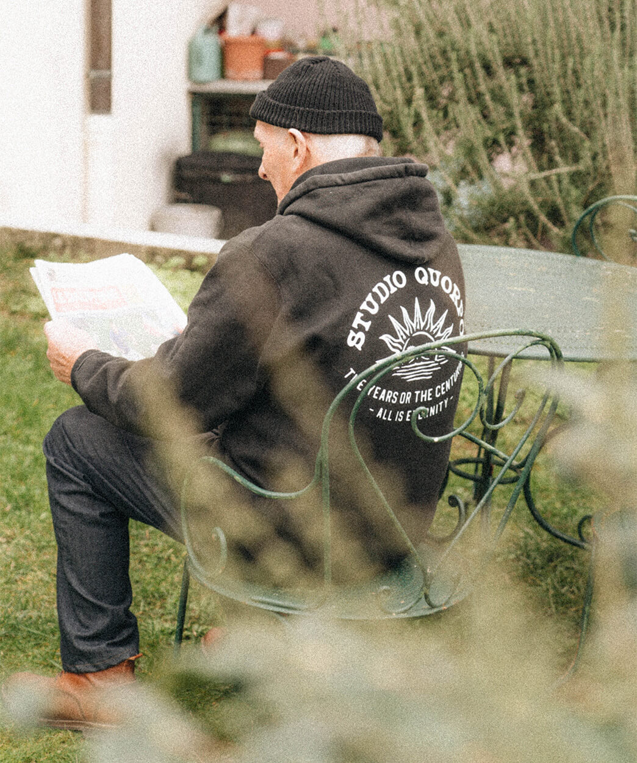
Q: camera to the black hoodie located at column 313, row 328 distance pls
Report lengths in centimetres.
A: 199.6 cm
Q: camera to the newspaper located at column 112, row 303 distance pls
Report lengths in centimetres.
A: 237.5 cm
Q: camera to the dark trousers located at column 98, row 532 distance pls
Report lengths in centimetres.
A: 235.5 cm
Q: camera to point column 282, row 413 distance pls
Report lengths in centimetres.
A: 208.1 cm
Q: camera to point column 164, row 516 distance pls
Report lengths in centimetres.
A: 229.0 cm
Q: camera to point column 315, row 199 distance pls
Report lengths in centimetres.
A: 203.3 cm
